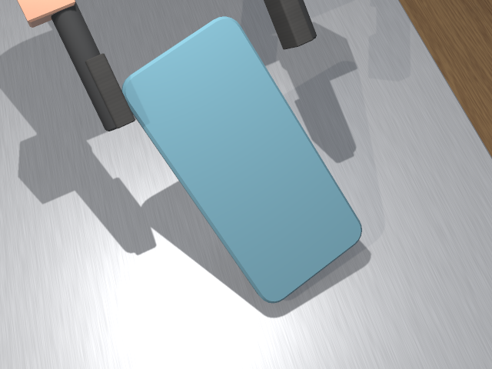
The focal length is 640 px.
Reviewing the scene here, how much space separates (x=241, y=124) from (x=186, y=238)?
9.2 cm

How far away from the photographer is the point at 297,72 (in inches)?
18.31

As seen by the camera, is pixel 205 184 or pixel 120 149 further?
pixel 120 149

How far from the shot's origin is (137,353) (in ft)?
1.17

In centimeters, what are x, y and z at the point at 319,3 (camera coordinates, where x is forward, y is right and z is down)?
(50.2, 5.8, -14.3)

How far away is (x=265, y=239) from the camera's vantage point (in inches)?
13.89

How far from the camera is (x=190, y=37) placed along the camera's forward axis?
12.89 inches

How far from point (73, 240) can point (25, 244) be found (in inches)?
1.15

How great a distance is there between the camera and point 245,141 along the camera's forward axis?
342 millimetres

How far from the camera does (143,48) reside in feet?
1.56

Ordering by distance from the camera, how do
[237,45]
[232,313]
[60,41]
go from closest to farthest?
[237,45] → [232,313] → [60,41]

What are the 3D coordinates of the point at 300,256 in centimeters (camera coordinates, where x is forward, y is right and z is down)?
(36.0, 3.1, 4.1)

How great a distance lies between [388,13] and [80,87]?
24.2cm

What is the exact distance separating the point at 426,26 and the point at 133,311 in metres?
1.17

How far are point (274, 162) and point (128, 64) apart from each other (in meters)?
0.17

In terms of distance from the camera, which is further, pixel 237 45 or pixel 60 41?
pixel 60 41

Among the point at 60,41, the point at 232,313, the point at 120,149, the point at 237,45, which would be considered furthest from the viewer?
the point at 60,41

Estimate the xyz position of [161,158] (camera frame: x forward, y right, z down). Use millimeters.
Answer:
(426, -57, -17)

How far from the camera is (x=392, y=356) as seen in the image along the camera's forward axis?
35.7cm

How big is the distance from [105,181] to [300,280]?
146 mm

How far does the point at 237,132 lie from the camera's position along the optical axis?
340mm

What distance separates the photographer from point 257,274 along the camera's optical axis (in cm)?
35.4
